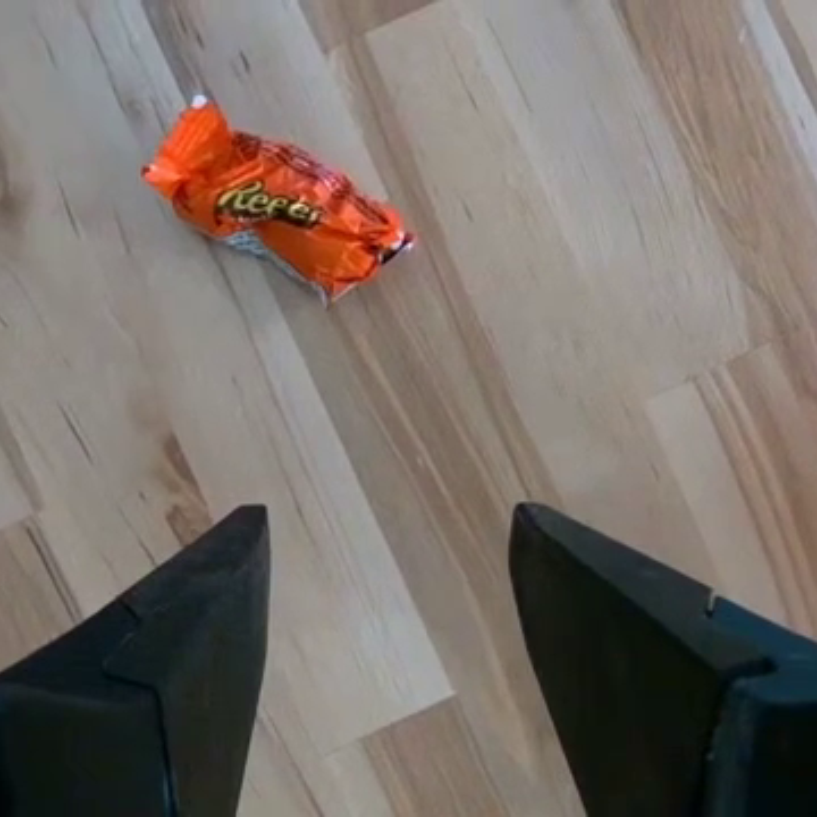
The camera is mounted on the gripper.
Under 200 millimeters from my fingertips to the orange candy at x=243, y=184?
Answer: yes
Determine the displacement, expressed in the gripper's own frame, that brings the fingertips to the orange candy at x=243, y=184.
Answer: left by 36 millimeters, up by 42 millimeters, forward by 118 millimeters
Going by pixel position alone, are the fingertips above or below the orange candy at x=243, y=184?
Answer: below
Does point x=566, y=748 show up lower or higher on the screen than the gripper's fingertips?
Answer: lower
